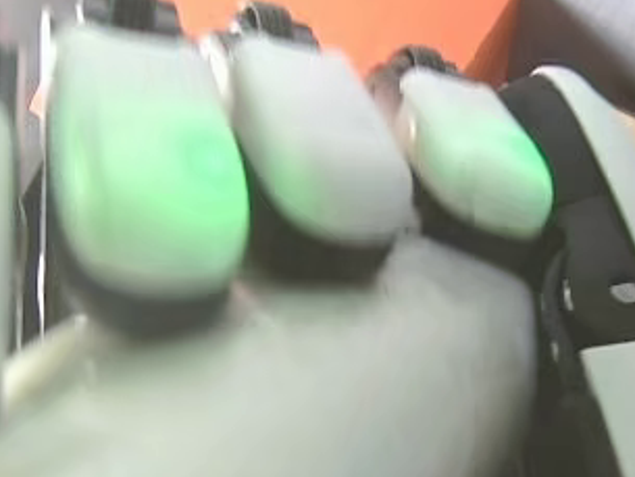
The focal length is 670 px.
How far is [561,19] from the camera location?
17.9 cm

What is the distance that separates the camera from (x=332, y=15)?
6.88 inches

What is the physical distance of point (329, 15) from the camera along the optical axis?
0.17 m

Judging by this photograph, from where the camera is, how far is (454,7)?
0.558 feet

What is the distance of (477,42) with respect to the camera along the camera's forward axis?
0.17m
